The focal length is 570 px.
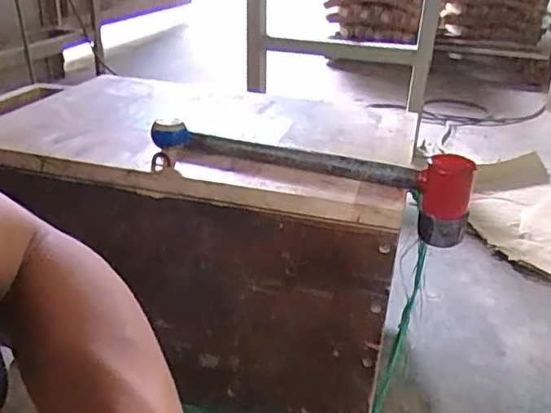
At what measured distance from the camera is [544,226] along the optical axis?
1.21 meters

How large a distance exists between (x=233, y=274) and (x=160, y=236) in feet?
0.29

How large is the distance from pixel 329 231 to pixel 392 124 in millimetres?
279

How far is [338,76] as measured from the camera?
2.70 m

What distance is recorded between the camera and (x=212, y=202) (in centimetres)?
58.1

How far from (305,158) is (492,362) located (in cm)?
46.1

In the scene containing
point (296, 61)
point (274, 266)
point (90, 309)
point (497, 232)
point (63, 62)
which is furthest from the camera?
point (296, 61)

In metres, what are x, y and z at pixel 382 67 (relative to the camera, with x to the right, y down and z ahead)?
(0.455, -0.596, 2.448)

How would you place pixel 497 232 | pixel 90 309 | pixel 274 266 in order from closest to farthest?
1. pixel 90 309
2. pixel 274 266
3. pixel 497 232

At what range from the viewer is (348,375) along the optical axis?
60.6cm

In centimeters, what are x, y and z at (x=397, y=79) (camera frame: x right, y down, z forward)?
(47.8, -49.9, 224.4)

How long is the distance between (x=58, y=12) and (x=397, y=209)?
2166 mm

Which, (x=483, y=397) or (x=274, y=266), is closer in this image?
(x=274, y=266)

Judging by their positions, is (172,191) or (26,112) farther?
(26,112)

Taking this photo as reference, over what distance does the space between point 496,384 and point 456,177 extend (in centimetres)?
40.4

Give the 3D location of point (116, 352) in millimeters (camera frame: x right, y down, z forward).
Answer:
(-79, 72, 284)

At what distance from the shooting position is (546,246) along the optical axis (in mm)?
1143

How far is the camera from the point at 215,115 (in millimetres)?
855

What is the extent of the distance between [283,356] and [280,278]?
0.09m

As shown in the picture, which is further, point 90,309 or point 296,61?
point 296,61

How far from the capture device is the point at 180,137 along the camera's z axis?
1.992 ft

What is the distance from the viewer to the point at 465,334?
894 millimetres

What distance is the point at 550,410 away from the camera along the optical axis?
754 mm
